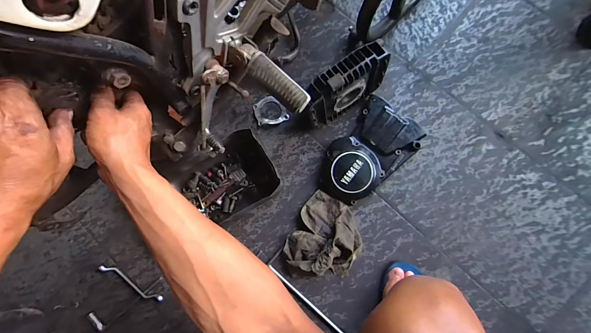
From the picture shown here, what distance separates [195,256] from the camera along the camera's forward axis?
0.284m

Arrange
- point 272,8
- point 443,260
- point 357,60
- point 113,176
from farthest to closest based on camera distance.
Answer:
point 443,260, point 357,60, point 272,8, point 113,176

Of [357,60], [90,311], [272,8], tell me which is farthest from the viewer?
[90,311]

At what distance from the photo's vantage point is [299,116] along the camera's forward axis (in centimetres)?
68.6

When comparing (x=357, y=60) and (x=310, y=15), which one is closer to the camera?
(x=357, y=60)

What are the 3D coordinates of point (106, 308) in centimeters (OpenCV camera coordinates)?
(-48.9, 36.7, 69.5)

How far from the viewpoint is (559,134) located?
0.636m

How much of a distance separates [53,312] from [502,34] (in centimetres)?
133.9

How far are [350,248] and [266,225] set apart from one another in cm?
21.1

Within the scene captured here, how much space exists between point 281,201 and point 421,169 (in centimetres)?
34.3

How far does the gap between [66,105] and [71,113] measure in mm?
12

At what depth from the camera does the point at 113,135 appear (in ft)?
0.973

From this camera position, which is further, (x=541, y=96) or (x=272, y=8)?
(x=541, y=96)

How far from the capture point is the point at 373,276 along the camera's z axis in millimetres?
634

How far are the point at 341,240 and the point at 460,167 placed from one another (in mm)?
329

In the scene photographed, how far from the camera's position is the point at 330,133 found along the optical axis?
0.675 m

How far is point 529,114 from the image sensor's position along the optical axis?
2.067 feet

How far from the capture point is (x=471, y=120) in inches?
25.36

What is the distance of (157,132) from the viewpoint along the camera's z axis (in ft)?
1.382

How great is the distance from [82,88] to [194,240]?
224 mm

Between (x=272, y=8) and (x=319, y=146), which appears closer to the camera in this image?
(x=272, y=8)

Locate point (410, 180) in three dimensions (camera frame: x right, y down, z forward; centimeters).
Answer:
(27.3, 3.3, 64.0)

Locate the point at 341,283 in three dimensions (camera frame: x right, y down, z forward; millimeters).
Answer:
(110, 278, 640)
